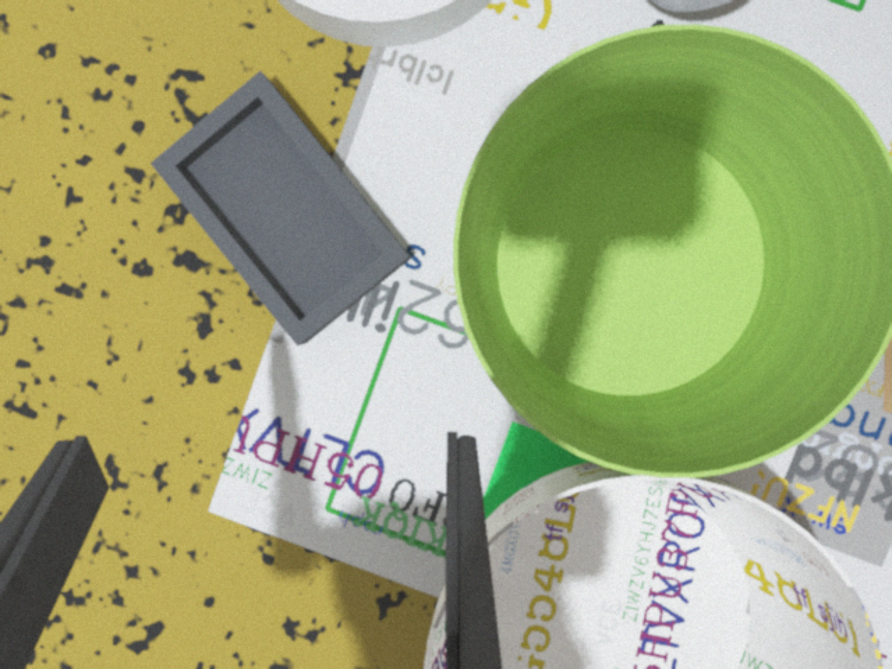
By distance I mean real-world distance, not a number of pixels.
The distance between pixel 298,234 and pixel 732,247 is 14.6 cm.
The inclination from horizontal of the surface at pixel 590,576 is 0°.
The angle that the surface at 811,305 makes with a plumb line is 13°.
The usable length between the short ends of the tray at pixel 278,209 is 6.5 cm.
